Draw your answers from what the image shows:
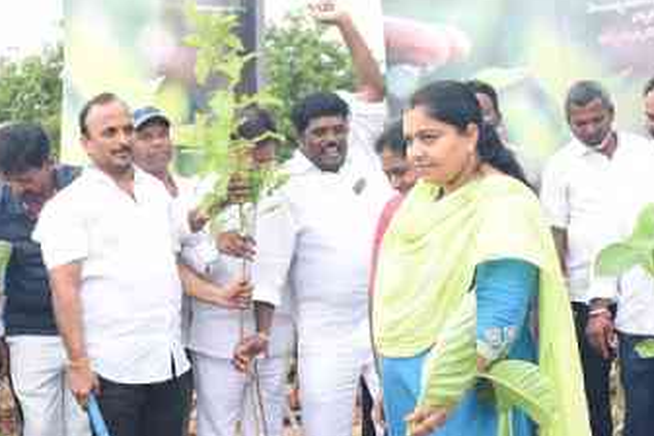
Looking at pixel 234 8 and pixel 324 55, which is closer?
pixel 234 8

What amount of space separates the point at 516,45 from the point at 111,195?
4.58 m

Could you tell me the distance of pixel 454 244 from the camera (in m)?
3.07

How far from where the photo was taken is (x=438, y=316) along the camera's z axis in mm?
3100

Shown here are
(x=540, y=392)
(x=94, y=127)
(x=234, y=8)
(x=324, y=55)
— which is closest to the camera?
(x=540, y=392)

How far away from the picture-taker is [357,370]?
4397 mm

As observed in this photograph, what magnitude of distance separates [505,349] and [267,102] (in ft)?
4.74

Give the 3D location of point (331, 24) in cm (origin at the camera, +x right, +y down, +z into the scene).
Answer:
(2, -83, 467)

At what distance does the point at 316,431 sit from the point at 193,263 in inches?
34.1

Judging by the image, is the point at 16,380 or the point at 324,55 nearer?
the point at 16,380

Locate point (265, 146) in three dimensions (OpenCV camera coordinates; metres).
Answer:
(-0.26, -0.30, 4.58)

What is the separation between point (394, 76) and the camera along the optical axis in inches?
314

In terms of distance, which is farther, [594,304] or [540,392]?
[594,304]

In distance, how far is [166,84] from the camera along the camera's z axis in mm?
6446

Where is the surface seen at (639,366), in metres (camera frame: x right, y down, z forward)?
(1.25, 0.60, 4.48)

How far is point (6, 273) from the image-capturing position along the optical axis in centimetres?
431

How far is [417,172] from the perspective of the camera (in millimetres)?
3136

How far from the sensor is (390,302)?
322 cm

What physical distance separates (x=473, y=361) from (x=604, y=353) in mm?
2314

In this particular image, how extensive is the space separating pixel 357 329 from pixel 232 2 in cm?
290

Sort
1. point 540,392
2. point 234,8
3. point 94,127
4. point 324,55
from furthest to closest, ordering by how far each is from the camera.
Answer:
point 324,55
point 234,8
point 94,127
point 540,392

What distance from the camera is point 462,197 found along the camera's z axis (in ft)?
10.2

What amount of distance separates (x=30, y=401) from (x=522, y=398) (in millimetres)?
2246
